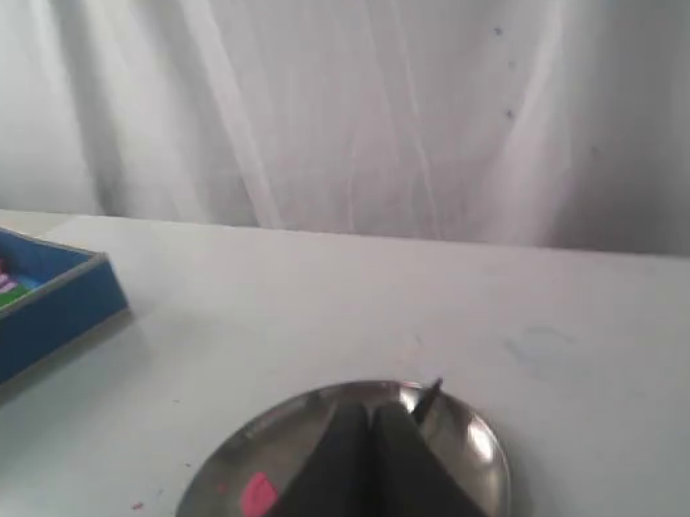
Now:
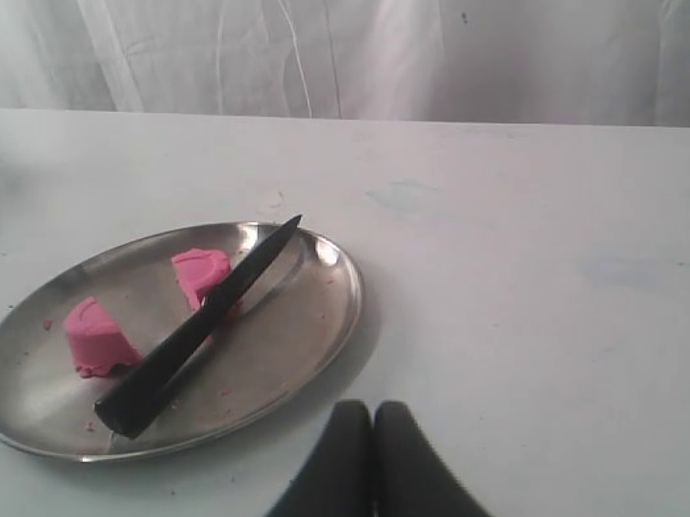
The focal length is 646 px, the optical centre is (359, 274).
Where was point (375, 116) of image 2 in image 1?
[502, 232]
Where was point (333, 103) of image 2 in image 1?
[459, 218]
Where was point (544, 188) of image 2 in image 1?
[688, 345]
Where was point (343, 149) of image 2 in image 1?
[474, 280]
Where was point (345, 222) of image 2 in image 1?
[482, 380]
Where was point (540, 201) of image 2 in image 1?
[684, 364]
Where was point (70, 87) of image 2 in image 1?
[216, 195]
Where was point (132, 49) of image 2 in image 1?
[272, 166]
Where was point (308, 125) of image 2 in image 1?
[437, 247]
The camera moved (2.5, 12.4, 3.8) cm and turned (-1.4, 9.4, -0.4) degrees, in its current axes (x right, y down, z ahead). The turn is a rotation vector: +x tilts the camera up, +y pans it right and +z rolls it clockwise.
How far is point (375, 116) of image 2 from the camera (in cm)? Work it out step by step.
Match in image 1: (502, 232)
Lens distortion: small
With the camera's turn undone = (502, 232) rotated by (1.4, -9.4, 0.4) degrees = (394, 218)
Parallax in y = 218 − 116 = 102 px
Pixels from centre = 218 − 274 = -56 px
Depth = (focal length × move down − pixels from centre × move ahead) ÷ parallax = (646 × 12.4 − (-56) × 3.8) ÷ 102 = (8010.4 − (-212.8)) ÷ 102 = 8223.2 ÷ 102 = 80.6 cm
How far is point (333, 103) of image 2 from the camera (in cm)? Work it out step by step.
Match in image 1: (459, 218)
Lens distortion: small
With the camera's turn undone = (459, 218) rotated by (1.4, -9.4, 0.4) degrees = (353, 203)
Parallax in y = 203 − 103 = 100 px
Pixels from centre = 203 − 274 = -71 px
Depth = (focal length × move down − pixels from centre × move ahead) ÷ parallax = (646 × 12.4 − (-71) × 3.8) ÷ 100 = (8010.4 − (-269.8)) ÷ 100 = 8280.2 ÷ 100 = 82.8 cm
